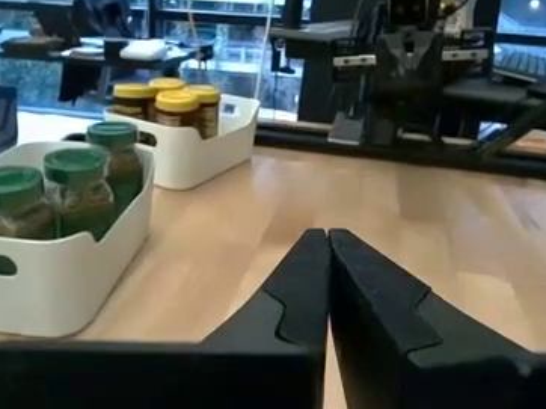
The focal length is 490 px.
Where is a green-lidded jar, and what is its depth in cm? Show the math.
Position in the image: (113, 136)
Endpoints: (107, 123), (136, 195)
Apparent span = sqrt((136 - 107)^2 + (195 - 123)^2) = 78 px
Actual span ≈ 6.8 cm
Distance from the camera = focal length * actual span / apparent span = 490 * 6.8 / 78 = 42.7 cm
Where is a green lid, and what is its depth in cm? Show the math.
Position in the image: (73, 163)
Endpoints: (44, 167), (104, 167)
Apparent span = 104 - 44 = 60 px
Actual span ≈ 4.1 cm
Distance from the camera = focal length * actual span / apparent span = 490 * 4.1 / 60 = 33.5 cm
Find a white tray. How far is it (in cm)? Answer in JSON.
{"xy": [42, 304], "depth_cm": 32.1}
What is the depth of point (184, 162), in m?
0.584
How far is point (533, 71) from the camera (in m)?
1.052
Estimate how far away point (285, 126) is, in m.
0.822
